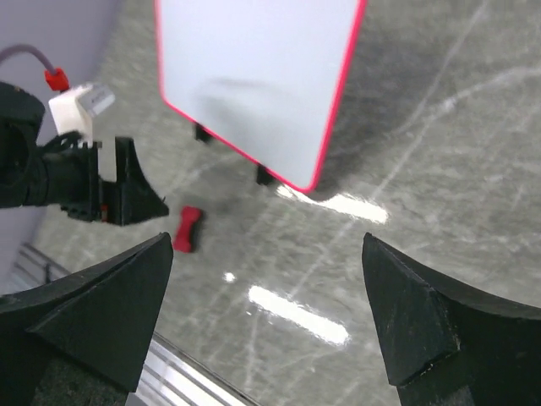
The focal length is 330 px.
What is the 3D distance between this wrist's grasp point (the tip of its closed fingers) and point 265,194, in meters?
0.340

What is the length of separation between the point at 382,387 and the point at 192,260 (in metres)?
0.318

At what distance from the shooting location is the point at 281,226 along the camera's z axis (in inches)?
18.35

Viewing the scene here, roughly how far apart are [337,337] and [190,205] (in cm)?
30.5

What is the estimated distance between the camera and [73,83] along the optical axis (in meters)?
0.743

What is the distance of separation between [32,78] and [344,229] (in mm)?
708

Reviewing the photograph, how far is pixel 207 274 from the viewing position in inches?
19.94

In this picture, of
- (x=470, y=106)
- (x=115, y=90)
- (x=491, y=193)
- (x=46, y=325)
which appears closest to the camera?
(x=46, y=325)

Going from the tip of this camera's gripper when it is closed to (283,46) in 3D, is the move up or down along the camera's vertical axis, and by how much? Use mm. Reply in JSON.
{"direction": "up", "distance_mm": 188}

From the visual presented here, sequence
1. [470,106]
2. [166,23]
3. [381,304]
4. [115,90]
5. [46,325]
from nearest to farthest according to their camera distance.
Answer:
[46,325], [381,304], [470,106], [166,23], [115,90]

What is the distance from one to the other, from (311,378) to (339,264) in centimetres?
14.4

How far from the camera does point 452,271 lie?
362mm

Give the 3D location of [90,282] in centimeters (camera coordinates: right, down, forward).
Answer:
(-5.1, 2.2, 8.9)

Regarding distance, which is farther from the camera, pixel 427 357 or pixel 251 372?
pixel 251 372

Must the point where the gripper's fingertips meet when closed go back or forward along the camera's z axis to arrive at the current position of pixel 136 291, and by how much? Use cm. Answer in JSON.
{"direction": "back", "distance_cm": 3.6}

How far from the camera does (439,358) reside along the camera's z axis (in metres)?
0.078

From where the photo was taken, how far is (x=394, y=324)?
10.7 centimetres

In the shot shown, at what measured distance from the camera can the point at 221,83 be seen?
45.7 cm

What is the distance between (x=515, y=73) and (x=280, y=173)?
0.297m

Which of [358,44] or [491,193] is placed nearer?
[491,193]

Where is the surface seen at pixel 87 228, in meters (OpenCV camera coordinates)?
(-0.380, 0.055, 0.660)

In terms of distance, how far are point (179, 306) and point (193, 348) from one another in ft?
0.216

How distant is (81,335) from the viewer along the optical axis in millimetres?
82

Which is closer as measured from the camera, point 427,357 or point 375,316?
point 427,357

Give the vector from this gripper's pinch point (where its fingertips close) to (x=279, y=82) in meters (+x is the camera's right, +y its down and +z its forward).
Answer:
(0.008, -0.157, 0.236)

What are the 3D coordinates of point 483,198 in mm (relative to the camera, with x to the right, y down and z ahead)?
(228, -3, 362)

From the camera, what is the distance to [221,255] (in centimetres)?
50.2
